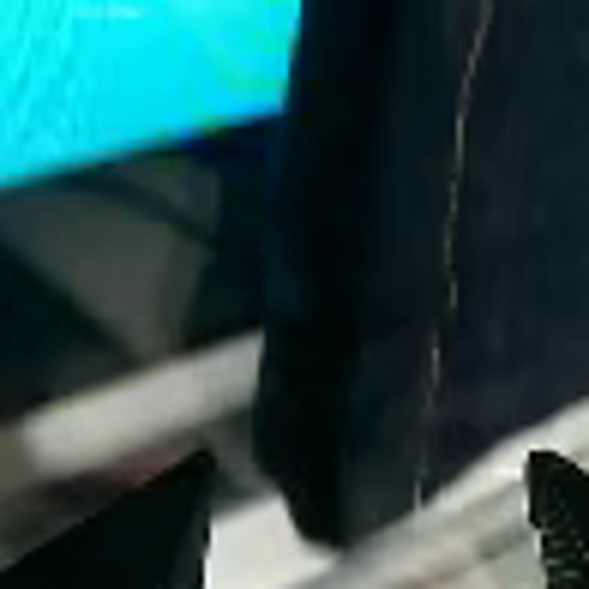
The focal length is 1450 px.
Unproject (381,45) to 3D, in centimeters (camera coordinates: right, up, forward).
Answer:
(1.0, 2.9, 16.8)

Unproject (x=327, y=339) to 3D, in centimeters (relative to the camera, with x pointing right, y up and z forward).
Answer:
(0.5, -0.6, 19.7)

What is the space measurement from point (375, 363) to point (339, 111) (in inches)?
1.76

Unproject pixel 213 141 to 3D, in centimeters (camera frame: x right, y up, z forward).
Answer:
(-0.9, 1.8, 16.5)

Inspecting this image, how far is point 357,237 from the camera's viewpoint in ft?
0.61

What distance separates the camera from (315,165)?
0.18 meters

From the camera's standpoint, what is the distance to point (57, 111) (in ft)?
0.49

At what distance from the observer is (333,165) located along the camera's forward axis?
17.7cm

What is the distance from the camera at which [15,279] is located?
162mm

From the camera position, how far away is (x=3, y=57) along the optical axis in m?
0.14

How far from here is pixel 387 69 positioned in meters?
0.17

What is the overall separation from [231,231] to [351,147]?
0.02m

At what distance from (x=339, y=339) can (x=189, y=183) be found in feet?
0.13

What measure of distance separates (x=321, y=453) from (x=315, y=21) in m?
0.07

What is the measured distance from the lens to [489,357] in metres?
0.22

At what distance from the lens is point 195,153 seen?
165mm

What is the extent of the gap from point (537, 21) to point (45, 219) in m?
0.07
